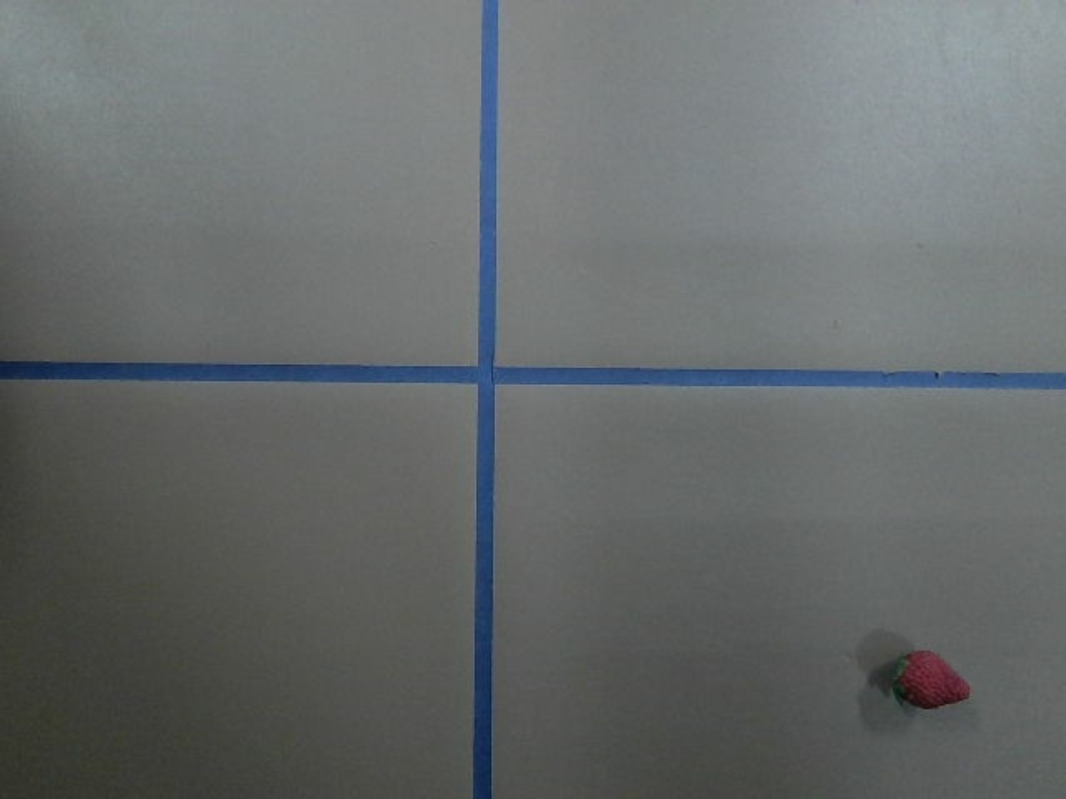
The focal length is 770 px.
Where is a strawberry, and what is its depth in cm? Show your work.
Position in the image: (926, 683)
Edge pixels: (893, 679), (963, 679)
Size in pixels = 963 - 893 = 70 px
Real size ~ 3.5 cm
Distance = focal length * real size / size in pixels = 770 * 3.5 / 70 = 38.5 cm
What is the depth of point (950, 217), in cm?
46.7
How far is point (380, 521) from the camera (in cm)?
43.5
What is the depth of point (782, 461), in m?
0.45
